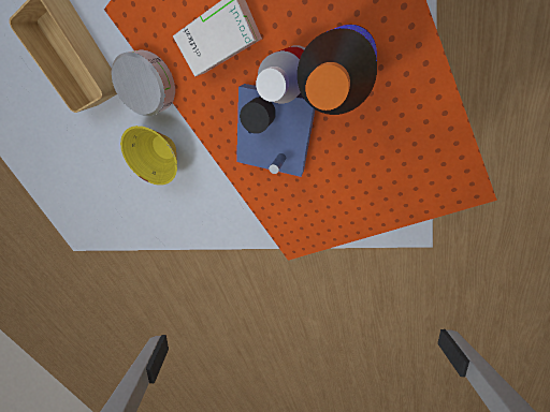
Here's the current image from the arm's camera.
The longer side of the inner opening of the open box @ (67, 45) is 13.2 cm.
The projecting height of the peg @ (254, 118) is 3.0 cm.
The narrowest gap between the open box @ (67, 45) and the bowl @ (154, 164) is 5.5 cm.
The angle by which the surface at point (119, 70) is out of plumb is 89 degrees.
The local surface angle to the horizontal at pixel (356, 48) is 60 degrees.
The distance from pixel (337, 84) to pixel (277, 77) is 9.2 cm.
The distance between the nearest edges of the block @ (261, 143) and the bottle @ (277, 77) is 0.5 cm.
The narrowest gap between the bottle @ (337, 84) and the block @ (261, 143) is 2.3 cm.
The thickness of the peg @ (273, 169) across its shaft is 1.3 cm.
